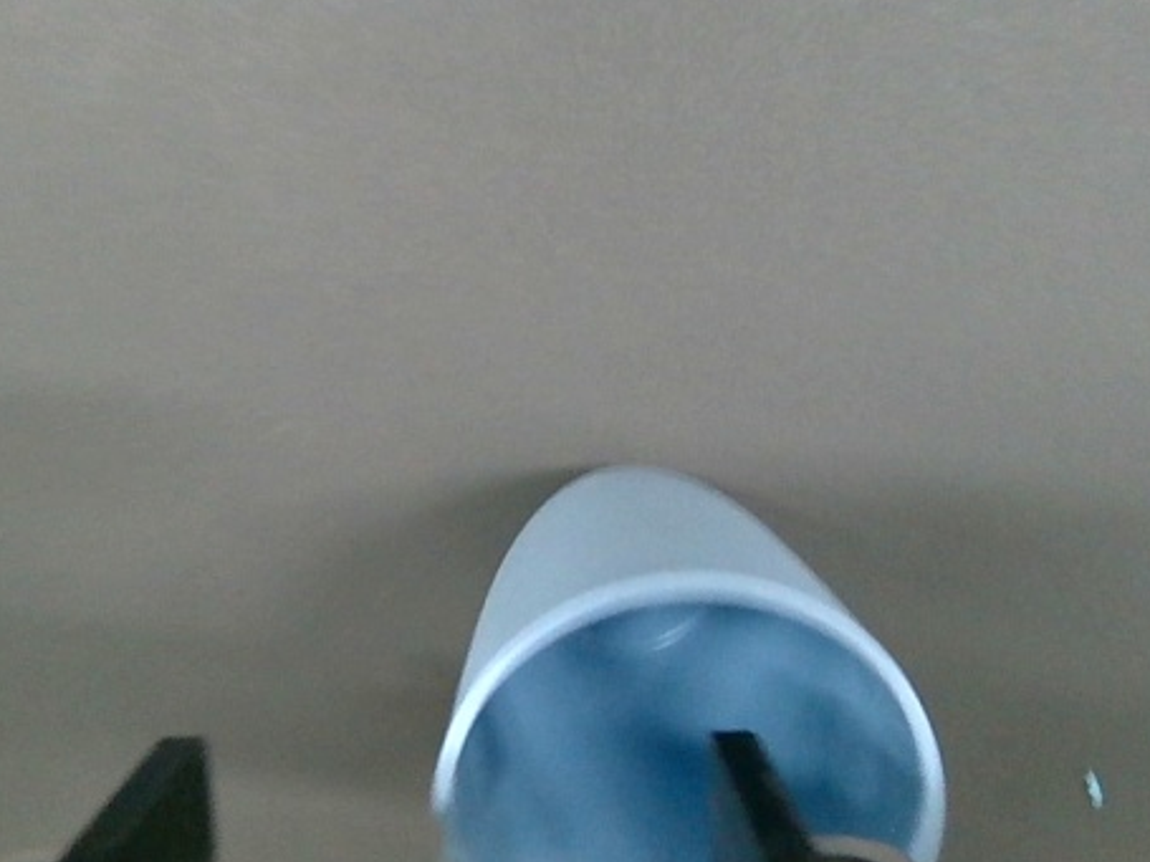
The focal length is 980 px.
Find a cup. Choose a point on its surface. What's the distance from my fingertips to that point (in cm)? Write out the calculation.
Where the fingertips would meet: pixel (462, 808), depth ≈ 16.4 cm
Cup: pixel (671, 655), depth ≈ 21.7 cm
Ahead = object depth - fingertip depth = 21.7 - 16.4 = 5.3 cm
Right of the fingertips ≈ 4.3 cm
Down from the fingertips ≈ -1.4 cm
Distance = √(ahead² + right² + down²) = √(5.3² + 4.3² + (-1.4)²) = 7.0 cm
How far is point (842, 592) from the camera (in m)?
0.248
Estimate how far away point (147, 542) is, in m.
0.243
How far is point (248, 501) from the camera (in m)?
0.241
